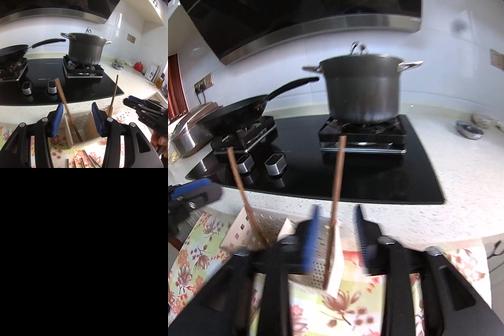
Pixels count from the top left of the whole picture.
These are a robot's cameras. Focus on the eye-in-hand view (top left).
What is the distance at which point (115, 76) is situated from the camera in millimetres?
547

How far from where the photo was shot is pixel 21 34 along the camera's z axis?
39.9cm

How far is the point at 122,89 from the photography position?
1.386 ft

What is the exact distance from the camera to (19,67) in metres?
0.30

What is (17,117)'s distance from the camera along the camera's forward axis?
0.549 feet

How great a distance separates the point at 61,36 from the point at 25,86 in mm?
521

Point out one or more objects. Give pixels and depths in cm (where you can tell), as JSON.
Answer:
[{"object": "stove", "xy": [47, 82]}, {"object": "floral cloth", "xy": [3, 133]}, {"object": "perforated holder", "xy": [77, 123], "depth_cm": 21.8}]

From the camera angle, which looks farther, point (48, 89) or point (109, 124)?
point (48, 89)

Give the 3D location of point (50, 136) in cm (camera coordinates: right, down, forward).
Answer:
(-3.4, 5.4, 6.4)

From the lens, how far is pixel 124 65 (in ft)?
2.87

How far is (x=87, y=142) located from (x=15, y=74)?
0.39 m

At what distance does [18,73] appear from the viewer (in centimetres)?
30.0

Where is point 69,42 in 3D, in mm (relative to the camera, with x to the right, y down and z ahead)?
(-69, -214, 365)

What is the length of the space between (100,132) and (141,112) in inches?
3.75

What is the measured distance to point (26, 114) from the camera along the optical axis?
0.621ft

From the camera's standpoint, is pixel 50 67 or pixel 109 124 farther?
pixel 50 67

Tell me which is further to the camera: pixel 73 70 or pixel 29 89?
pixel 73 70

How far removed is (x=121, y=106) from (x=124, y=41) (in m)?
0.84
